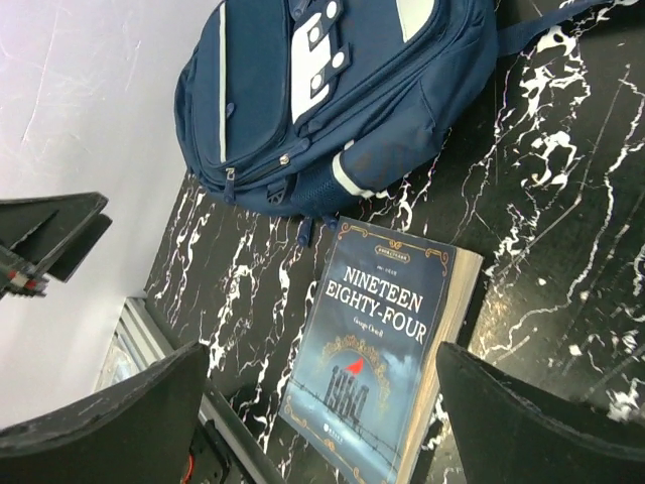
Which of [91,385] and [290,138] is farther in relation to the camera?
[91,385]

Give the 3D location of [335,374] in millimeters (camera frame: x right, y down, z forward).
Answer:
(8, 118, 364)

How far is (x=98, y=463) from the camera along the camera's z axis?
3.00 inches

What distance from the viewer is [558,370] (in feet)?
0.860

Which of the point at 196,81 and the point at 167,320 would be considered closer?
the point at 196,81

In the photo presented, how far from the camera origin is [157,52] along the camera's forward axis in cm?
59.9

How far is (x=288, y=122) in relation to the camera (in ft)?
1.258

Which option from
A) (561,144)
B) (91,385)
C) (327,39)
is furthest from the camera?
(91,385)

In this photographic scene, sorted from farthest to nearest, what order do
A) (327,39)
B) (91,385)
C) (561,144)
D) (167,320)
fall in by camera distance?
(91,385)
(167,320)
(327,39)
(561,144)

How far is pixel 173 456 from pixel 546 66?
33.0cm

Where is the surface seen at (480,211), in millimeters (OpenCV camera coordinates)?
(120, -27, 307)

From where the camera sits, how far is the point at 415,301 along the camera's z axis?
31.4cm

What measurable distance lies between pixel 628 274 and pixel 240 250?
40.1 centimetres

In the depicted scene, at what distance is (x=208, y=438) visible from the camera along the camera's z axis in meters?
0.495

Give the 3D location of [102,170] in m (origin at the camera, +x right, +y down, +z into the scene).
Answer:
(-0.358, -0.121, 0.625)

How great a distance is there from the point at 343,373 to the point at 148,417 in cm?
28.0

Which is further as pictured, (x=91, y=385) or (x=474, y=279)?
(x=91, y=385)

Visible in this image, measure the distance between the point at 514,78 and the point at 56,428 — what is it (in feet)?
1.120

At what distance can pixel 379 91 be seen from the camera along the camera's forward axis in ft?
1.010

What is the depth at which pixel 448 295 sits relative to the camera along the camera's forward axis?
0.991 feet

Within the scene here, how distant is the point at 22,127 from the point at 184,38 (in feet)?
0.872

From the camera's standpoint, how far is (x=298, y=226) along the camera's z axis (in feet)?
1.448

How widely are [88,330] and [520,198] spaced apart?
0.773m
